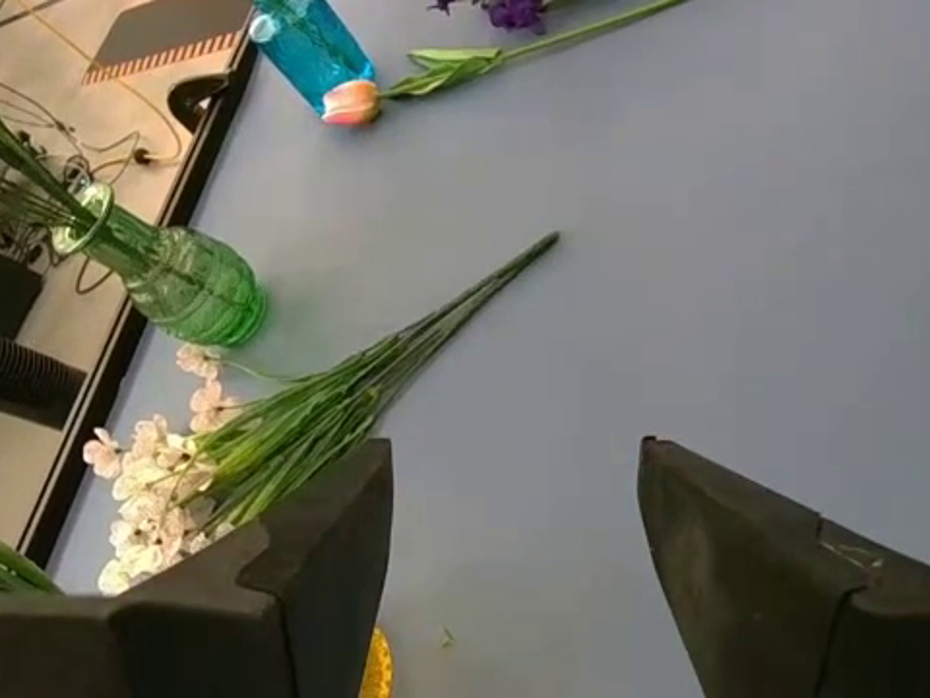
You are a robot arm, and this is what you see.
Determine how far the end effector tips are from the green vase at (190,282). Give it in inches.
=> About 14.1 inches straight-line.
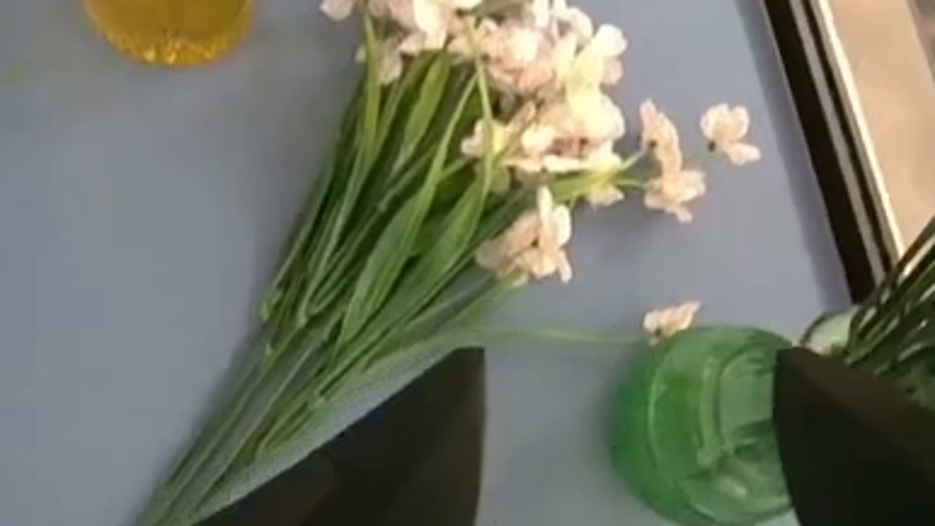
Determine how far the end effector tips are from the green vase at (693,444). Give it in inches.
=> About 6.1 inches straight-line.
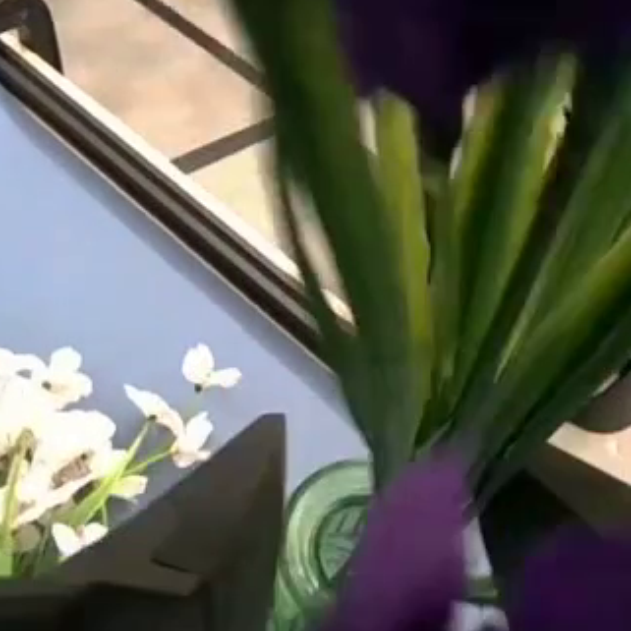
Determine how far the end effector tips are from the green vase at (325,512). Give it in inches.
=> About 2.6 inches straight-line.
